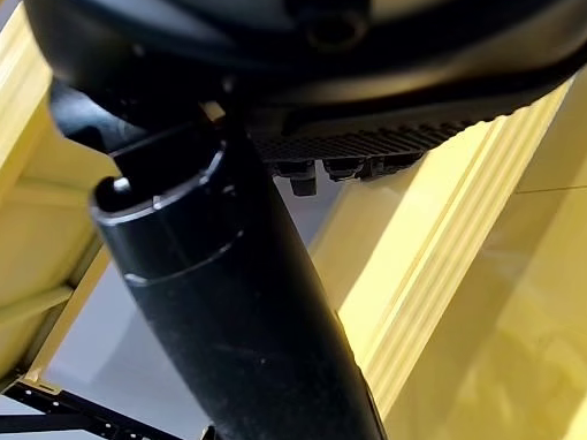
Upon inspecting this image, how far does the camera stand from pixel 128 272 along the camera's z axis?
0.062 meters

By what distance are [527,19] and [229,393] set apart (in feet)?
0.253

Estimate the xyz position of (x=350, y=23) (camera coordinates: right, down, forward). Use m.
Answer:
(0.008, -0.026, 0.048)

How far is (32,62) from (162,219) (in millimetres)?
299

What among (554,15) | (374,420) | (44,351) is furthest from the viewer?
(44,351)

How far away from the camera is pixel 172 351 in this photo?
0.216ft

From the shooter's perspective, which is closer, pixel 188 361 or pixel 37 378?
pixel 188 361

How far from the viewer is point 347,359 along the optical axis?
74mm

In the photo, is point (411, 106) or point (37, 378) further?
point (37, 378)

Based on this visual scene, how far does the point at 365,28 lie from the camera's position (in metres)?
0.049

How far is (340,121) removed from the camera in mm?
65

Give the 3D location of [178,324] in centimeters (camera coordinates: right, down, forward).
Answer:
(-2.1, 1.9, 6.2)

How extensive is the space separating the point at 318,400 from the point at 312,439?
11mm

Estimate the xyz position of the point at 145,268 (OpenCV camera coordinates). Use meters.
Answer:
(-0.026, 0.009, 0.060)

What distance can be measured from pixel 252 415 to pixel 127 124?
0.058 meters

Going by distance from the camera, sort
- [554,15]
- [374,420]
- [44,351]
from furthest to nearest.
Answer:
[44,351] → [374,420] → [554,15]

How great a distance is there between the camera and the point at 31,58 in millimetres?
270

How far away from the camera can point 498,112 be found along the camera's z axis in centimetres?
6.5

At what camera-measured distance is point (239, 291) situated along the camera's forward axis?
60 millimetres

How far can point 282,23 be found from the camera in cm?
4.8

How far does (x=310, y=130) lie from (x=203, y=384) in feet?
0.176

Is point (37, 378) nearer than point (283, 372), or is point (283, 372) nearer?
point (283, 372)

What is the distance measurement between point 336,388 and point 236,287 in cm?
3.2
